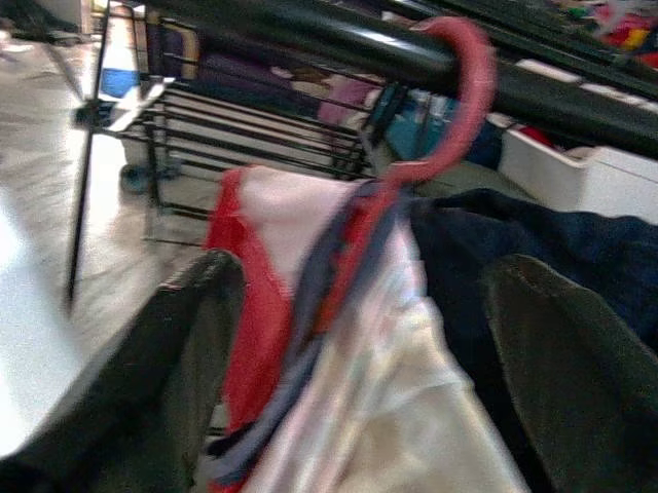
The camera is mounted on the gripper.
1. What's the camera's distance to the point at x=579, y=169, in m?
Roughly 0.791 m.
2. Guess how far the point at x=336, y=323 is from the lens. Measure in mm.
Roughly 163 mm.
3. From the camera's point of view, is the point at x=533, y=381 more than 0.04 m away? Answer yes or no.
Yes.
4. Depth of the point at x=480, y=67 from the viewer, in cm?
Roughly 14.1 cm.
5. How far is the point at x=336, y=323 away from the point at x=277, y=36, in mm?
Roughly 105 mm.
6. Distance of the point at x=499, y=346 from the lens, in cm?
Roughly 9.8 cm.
